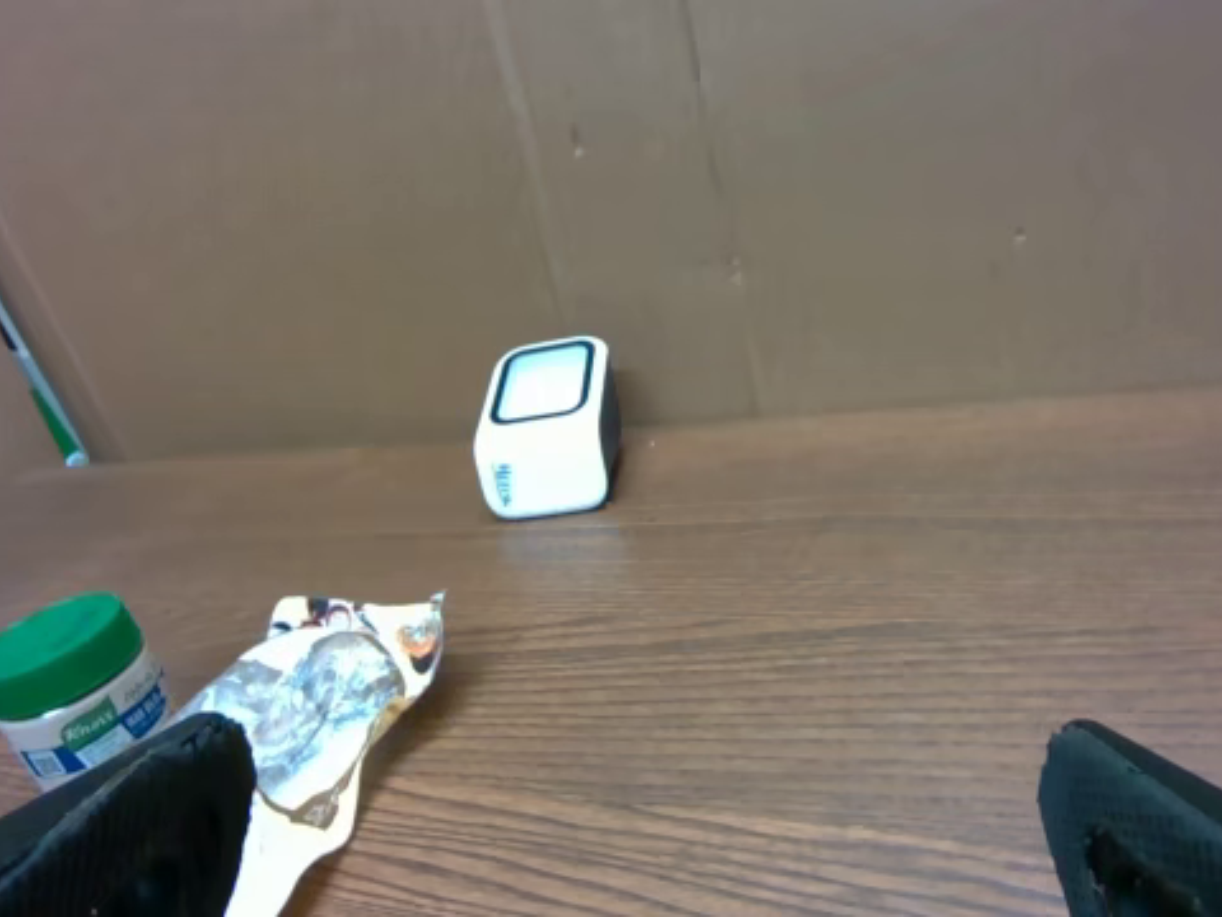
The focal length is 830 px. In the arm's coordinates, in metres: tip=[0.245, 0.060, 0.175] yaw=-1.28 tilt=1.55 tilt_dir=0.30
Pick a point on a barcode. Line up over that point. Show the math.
Barcode: at (44, 765)
Going straight down, the gripper lands: below the image
Error right in the image ≈ -0.321 m
Error up in the image ≈ 0.206 m
Image right, in the arm's axes = (cos(yaw), sin(yaw)) = (cos(-1.28), sin(-1.28)) = (0.287, -0.958)
Image up, in the arm's axes = (-sin(yaw), cos(yaw)) = (0.958, 0.287)
Move = error right × image right + error up × image up = -0.321 × (0.287, -0.958) + 0.206 × (0.958, 0.287) = (0.105, 0.367) m
Goal = tip + move = (0.245, 0.060) + (0.105, 0.367) = (0.350, 0.427) m
Length of the move = √(0.105² + 0.367²) = 0.382 m
Lined up already (within 0.02 m)? 0.382 ≥ 0.02, so no
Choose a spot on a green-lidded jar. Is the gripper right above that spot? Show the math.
Green-lidded jar: at (67, 683)
Going straight down, the gripper lands: below the image
Error right in the image ≈ -0.295 m
Error up in the image ≈ 0.214 m
Image right, in the arm's axes = (cos(yaw), sin(yaw)) = (cos(-1.28), sin(-1.28)) = (0.287, -0.958)
Image up, in the arm's axes = (-sin(yaw), cos(yaw)) = (0.958, 0.287)
Move = error right × image right + error up × image up = -0.295 × (0.287, -0.958) + 0.214 × (0.958, 0.287) = (0.120, 0.344) m
Goal = tip + move = (0.245, 0.060) + (0.120, 0.344) = (0.365, 0.404) m
Length of the move = √(0.120² + 0.344²) = 0.364 m
Lined up (within 0.02 m)? 0.364 ≥ 0.02, so no
